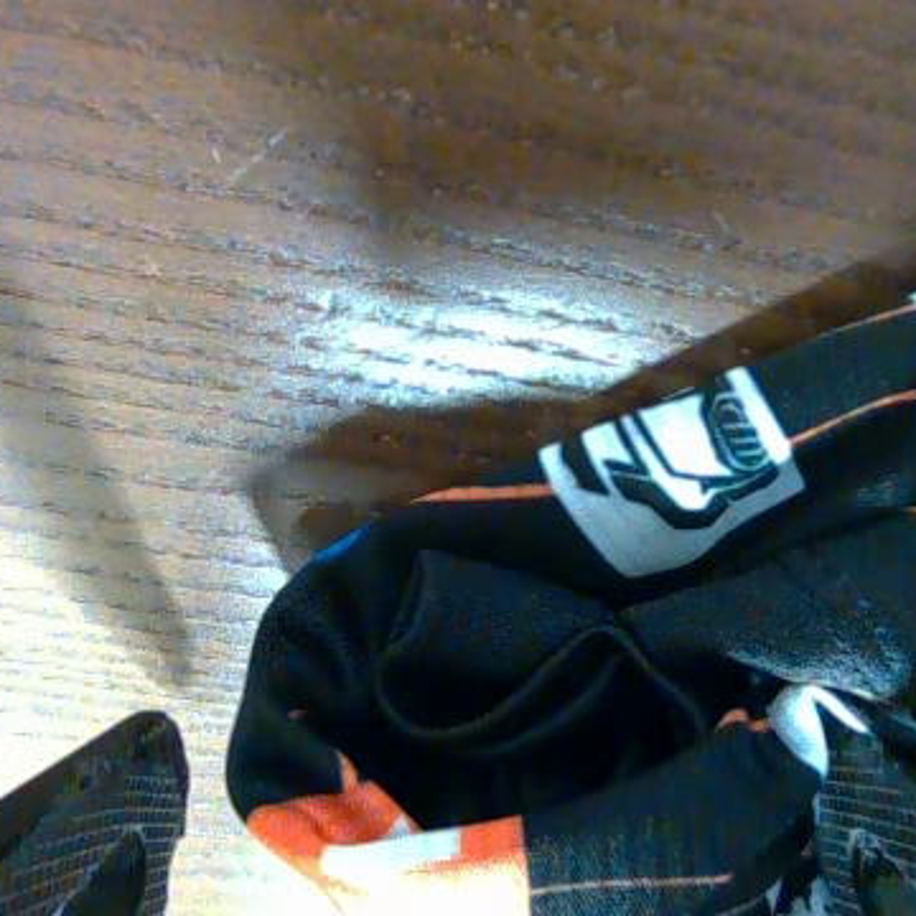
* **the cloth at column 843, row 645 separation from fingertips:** 4 centimeters
